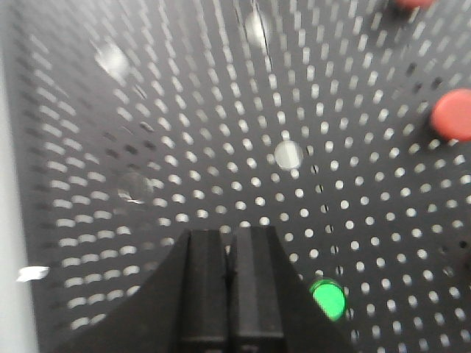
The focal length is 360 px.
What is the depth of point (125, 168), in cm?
28.9
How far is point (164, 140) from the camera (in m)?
0.292
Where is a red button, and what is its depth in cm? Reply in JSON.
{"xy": [452, 115], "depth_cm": 26.0}
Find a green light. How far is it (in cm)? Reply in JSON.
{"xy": [328, 299], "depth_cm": 26.0}
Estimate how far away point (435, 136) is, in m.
0.275
